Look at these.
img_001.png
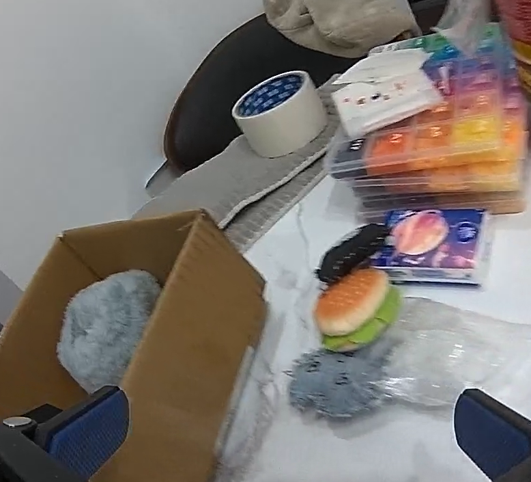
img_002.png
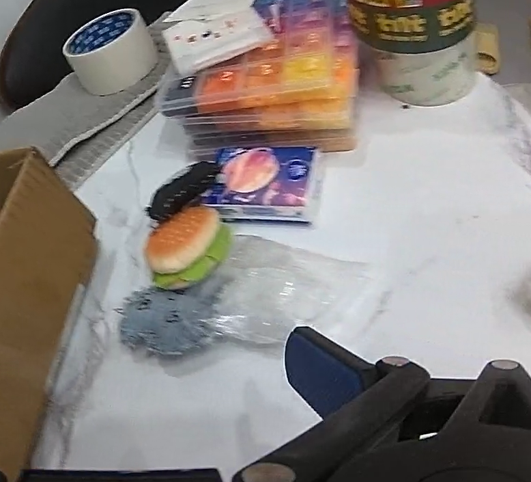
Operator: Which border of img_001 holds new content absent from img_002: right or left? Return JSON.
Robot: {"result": "left"}
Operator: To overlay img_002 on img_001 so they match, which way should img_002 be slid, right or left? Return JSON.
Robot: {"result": "right"}
